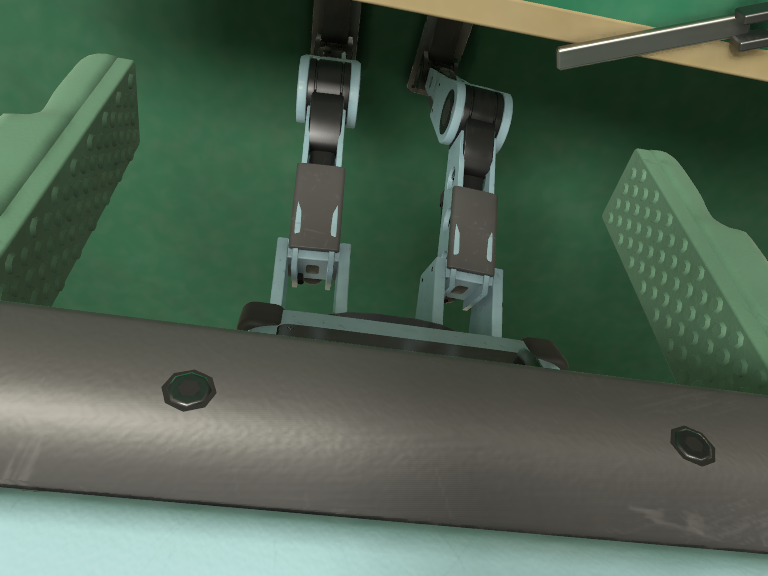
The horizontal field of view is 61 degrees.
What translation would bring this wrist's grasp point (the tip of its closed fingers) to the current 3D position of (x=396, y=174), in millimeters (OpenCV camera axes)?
(29, -240, 1416)

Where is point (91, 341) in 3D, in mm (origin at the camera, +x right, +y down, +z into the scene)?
(-28, 5, 62)

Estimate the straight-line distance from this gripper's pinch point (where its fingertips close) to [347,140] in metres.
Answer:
1.391

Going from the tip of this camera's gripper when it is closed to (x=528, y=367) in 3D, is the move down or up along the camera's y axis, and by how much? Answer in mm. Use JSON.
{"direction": "down", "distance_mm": 41}

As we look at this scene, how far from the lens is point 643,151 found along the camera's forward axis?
0.149 m

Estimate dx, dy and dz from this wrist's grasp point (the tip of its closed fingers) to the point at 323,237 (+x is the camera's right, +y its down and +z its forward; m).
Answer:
(-0.079, -0.032, 0.683)

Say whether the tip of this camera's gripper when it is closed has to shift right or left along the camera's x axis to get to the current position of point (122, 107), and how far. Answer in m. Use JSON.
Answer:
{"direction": "left", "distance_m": 0.054}

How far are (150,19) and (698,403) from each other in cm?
145.4

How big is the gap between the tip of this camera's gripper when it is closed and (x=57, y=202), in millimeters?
73

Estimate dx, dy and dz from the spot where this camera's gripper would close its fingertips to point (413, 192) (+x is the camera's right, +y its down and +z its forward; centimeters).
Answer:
(7.1, -20.2, 145.1)

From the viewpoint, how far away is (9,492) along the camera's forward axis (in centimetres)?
5.0

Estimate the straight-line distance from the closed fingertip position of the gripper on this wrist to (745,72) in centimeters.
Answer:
49.1

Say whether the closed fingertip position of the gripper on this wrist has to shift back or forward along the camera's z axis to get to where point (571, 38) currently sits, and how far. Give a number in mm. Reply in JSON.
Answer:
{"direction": "forward", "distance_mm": 352}

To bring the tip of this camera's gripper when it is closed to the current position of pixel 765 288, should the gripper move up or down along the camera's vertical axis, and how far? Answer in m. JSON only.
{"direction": "down", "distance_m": 0.033}

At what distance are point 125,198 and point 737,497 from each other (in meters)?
1.693

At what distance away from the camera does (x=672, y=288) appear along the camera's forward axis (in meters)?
0.126

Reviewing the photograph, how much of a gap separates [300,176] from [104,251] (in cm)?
105.2

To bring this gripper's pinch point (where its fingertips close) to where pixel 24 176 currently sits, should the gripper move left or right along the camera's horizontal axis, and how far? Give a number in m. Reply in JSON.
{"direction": "left", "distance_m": 0.056}

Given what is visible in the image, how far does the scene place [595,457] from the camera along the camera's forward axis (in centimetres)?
6.3

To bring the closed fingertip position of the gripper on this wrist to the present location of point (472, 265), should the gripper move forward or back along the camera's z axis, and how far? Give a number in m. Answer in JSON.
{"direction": "forward", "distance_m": 0.707}
